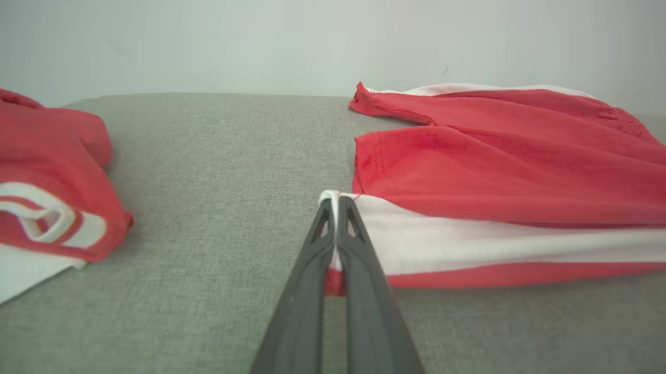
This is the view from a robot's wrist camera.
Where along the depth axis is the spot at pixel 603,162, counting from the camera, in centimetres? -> 18.5 cm.
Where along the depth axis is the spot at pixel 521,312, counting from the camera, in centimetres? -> 12.3 cm.
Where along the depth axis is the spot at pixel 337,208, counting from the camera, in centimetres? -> 9.8 cm.
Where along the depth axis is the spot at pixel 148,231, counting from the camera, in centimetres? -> 14.8 cm.
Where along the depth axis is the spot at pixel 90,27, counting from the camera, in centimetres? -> 40.7 cm.
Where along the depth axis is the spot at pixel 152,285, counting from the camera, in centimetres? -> 12.6 cm.
